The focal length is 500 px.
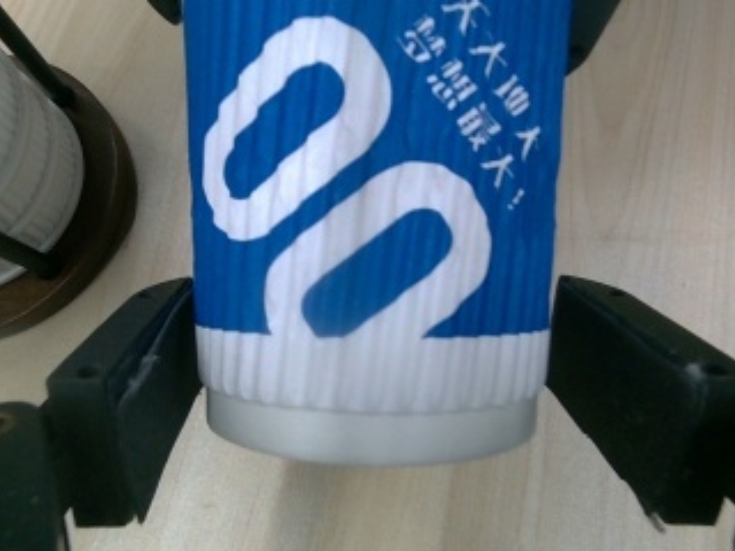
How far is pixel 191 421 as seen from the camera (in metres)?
0.15

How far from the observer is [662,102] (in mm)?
195

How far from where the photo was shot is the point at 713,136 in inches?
7.54

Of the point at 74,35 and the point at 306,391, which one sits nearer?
the point at 306,391

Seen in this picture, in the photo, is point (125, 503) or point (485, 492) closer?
point (125, 503)

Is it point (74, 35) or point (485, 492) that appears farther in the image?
point (74, 35)

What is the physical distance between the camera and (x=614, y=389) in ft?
0.30

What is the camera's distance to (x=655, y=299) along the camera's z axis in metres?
0.17

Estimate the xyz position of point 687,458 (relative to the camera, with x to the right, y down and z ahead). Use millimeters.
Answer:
(47, 27, 78)

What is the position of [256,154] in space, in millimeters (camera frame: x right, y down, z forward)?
(-13, -13, 55)

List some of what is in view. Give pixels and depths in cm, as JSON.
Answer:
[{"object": "cup", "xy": [368, 230], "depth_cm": 5.3}]

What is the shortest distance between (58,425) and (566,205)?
0.17 m

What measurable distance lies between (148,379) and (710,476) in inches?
3.47

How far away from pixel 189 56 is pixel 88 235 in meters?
0.11

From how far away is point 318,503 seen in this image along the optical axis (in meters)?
0.15

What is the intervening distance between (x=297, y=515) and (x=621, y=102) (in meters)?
0.19

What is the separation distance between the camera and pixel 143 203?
17.4 centimetres

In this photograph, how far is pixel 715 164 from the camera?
0.618ft
